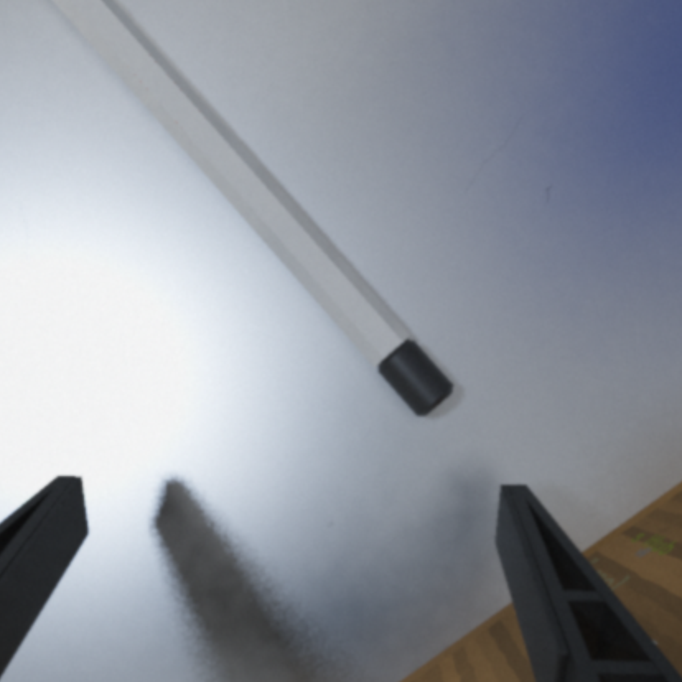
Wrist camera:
How far forward must the end effector still travel before its fingertips draw even with the pencil?
Answer:
3.5 cm
tool tip to point (575, 73), distance please
Answer:
9.9 cm
To line the hand up with the pencil, how far left or right, and how far up or down?
Answer:
left by 0.9 cm; up by 4.5 cm
Point (644, 422) — how much sideways and how much up or down to line up?
Answer:
right by 6.4 cm; up by 0.5 cm
